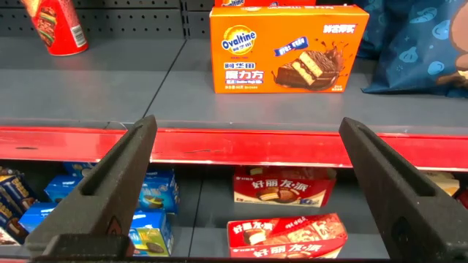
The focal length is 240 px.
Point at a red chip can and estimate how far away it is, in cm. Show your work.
Pixel: (57, 25)
Endpoints: (37, 32), (76, 14)
Size in pixels = √((76 − 37)² + (32 − 14)²) = 43 px
True size ≈ 6.9 cm
Distance from the camera = focal length × true size ÷ size in pixels = 240 × 6.9 ÷ 43 = 38.5 cm
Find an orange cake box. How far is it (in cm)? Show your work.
Pixel: (287, 48)
Endpoints: (211, 49), (357, 49)
Size in pixels = 357 − 211 = 146 px
True size ≈ 17.0 cm
Distance from the camera = focal length × true size ÷ size in pixels = 240 × 17.0 ÷ 146 = 27.9 cm
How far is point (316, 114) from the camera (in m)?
0.28
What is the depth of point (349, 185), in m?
0.69
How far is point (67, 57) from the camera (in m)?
0.42
